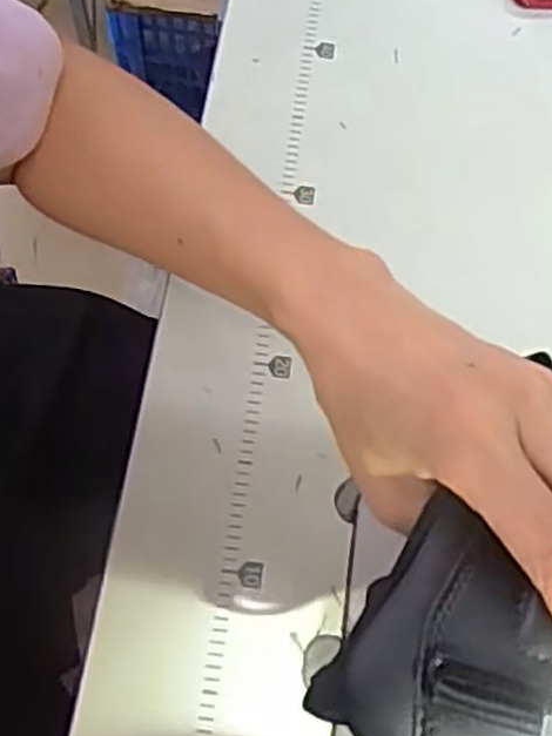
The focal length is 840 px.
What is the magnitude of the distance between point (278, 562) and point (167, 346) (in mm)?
119

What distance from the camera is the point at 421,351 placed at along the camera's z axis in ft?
0.91

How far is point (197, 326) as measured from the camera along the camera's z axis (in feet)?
1.46

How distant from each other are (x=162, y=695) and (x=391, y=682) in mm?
188

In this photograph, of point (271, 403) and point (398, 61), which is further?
point (398, 61)

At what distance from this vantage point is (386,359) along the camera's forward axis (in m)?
0.28

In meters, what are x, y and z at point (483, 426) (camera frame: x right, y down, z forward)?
(0.058, 0.016, 0.241)

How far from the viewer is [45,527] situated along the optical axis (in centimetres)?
60.8

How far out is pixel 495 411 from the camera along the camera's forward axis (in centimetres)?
24.4

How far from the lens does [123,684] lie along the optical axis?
0.40 metres

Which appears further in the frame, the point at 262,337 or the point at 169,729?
the point at 262,337

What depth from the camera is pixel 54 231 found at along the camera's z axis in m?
1.23

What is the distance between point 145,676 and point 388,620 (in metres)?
0.19

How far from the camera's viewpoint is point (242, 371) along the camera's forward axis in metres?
0.44

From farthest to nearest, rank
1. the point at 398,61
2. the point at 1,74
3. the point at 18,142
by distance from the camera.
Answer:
the point at 398,61 > the point at 18,142 > the point at 1,74

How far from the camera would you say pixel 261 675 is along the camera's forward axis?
15.85 inches

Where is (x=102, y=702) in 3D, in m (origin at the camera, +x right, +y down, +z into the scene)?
(-0.075, 0.142, 0.396)

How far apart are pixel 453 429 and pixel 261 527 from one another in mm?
197

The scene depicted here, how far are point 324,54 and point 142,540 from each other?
0.975ft

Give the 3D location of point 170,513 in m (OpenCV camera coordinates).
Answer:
(-0.050, 0.068, 0.421)

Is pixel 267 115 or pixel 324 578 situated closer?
pixel 324 578

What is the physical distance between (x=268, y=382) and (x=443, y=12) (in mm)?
259

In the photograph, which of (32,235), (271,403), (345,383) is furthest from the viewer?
(32,235)
